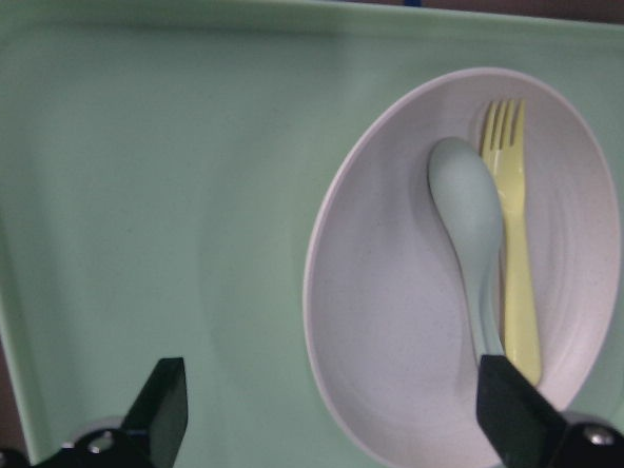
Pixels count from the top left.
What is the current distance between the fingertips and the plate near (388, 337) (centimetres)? It measures 9.8 centimetres.
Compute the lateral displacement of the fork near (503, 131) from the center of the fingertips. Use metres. Roughly 0.093 metres right for the fork near (503, 131).
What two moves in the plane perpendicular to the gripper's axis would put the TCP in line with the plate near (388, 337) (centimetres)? Go 3.4 centimetres right and 2.4 centimetres down.
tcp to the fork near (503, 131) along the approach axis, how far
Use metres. Around 0.116 metres to go.
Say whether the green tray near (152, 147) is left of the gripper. Yes.
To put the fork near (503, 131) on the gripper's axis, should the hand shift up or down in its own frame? Go up.
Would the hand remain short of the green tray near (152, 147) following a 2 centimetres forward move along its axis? Yes.
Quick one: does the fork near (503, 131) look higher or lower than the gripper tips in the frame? The fork near (503, 131) is higher in the frame.
